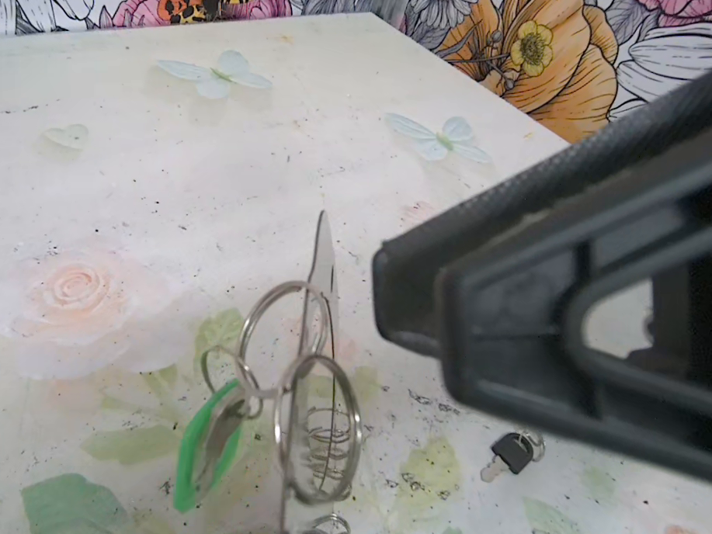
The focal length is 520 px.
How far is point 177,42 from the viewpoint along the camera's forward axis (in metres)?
0.562

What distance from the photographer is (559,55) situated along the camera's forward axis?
28.61 inches

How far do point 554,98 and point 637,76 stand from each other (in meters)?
0.097

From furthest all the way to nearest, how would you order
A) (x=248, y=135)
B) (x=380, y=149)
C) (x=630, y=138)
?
(x=380, y=149) → (x=248, y=135) → (x=630, y=138)

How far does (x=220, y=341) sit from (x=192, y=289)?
43 mm

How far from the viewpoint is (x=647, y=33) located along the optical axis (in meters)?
0.655

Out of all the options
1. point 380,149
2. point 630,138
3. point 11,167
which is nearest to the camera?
point 630,138

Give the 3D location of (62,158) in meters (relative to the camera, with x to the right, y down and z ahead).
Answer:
(-0.227, -0.078, 0.374)

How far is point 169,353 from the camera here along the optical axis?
0.288 metres

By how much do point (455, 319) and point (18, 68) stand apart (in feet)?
1.725

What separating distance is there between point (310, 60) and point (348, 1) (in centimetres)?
26.3

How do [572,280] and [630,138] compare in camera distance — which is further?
[630,138]

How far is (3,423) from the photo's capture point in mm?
230

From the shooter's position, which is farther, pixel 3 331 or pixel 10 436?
pixel 3 331

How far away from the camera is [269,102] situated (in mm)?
527

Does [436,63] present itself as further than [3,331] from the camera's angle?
Yes

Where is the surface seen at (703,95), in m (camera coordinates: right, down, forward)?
(0.062, -0.029, 0.106)

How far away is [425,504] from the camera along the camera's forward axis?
0.907 feet

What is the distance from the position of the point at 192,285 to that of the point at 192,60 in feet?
1.025

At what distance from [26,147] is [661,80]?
2.198 feet

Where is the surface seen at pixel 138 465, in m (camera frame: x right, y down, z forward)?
(-0.106, 0.090, 0.238)

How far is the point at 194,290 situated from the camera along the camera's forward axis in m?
0.326

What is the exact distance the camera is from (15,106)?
40.0 cm
